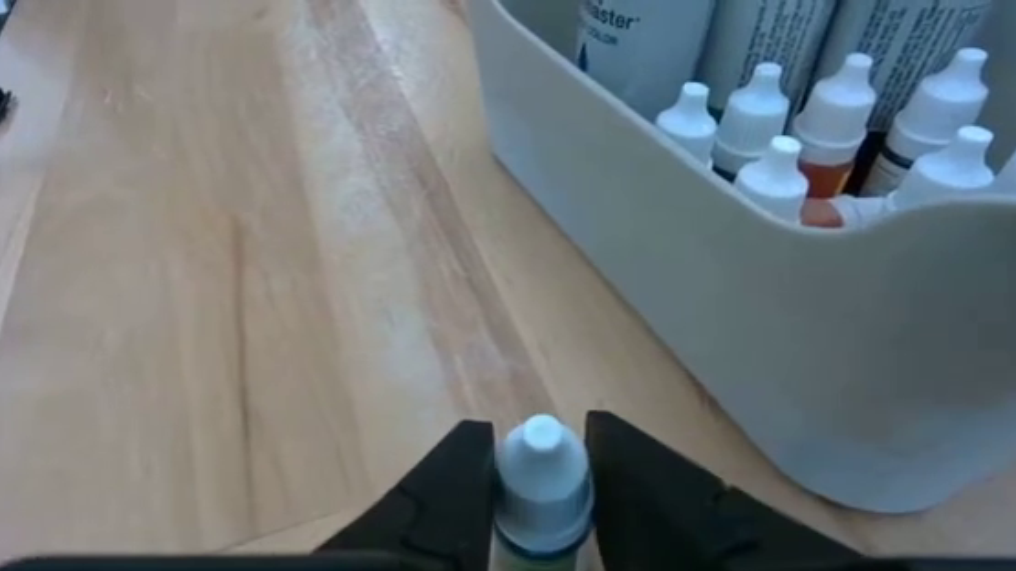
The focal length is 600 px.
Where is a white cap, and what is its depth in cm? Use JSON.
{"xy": [839, 107], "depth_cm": 14.8}
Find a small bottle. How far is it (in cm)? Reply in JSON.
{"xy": [945, 107], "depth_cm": 14.2}
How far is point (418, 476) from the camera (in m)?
0.077
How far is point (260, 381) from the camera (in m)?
0.157
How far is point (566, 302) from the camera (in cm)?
17.0
